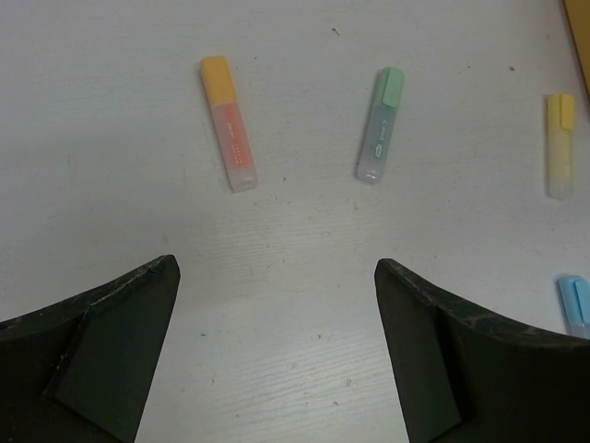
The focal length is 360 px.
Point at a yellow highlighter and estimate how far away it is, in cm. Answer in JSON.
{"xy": [560, 103], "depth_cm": 38.4}
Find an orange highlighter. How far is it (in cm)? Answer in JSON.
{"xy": [230, 129], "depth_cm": 30.2}
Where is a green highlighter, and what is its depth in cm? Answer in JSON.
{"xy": [390, 83], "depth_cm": 34.0}
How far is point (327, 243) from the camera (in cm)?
31.7
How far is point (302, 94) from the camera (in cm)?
33.7
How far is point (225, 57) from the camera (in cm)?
32.7
